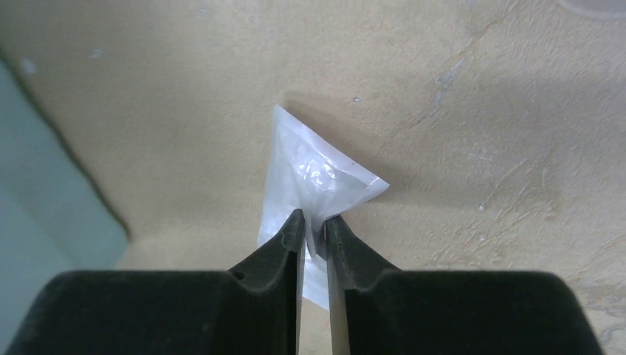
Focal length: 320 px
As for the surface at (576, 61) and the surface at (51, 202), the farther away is the surface at (51, 202).
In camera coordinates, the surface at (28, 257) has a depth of 5.1 inches.
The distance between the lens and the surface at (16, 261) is 4.9 inches.
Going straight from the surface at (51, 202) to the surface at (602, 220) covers 10.2 inches.
